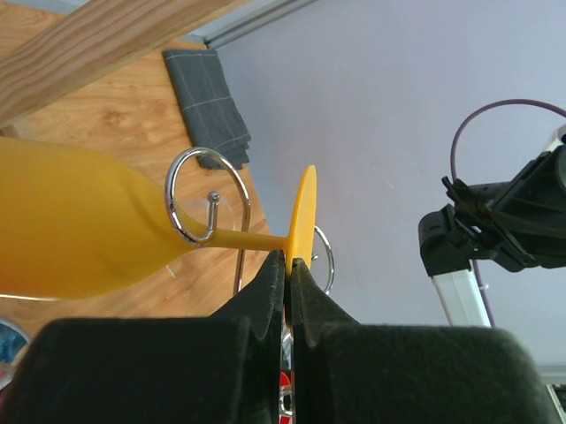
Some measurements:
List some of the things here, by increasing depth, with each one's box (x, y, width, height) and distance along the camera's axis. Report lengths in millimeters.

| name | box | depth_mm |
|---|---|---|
| wooden beam | [0, 0, 249, 128] | 265 |
| dark gray folded cloth | [163, 49, 87, 120] | 740 |

